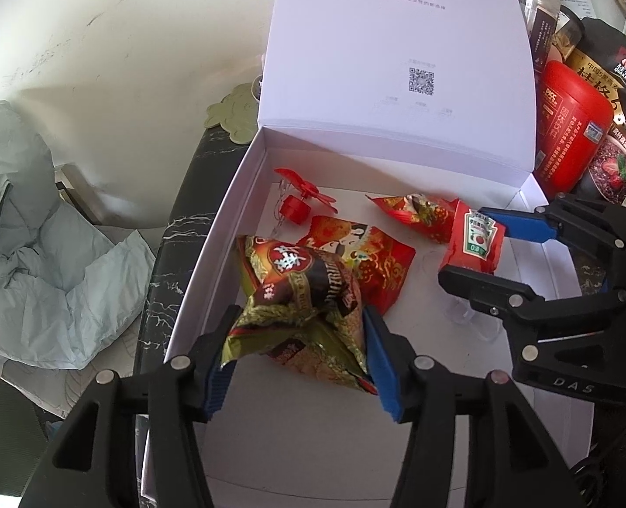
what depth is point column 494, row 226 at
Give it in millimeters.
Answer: 142 mm
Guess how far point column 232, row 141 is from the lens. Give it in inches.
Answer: 10.0 in
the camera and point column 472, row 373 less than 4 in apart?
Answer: no
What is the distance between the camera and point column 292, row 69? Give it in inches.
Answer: 6.1 in
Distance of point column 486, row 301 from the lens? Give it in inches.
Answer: 4.3 in
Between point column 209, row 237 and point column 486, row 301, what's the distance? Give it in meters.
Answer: 0.137 m
